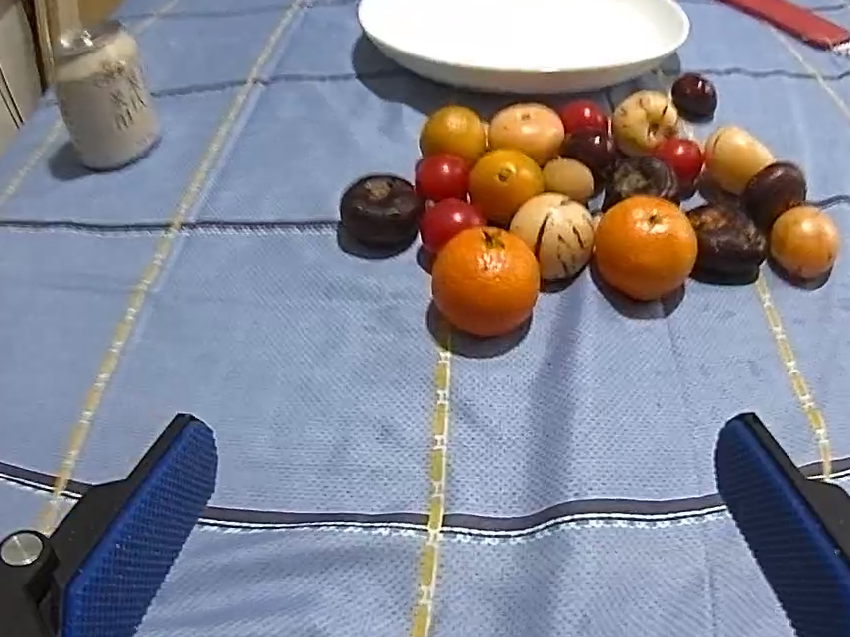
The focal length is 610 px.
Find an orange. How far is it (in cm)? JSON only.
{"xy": [486, 271], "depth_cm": 24.2}
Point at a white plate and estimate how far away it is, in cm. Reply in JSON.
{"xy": [514, 26], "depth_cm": 48.1}
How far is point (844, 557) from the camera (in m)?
0.062
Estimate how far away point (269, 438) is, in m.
0.222
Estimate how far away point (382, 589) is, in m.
0.176
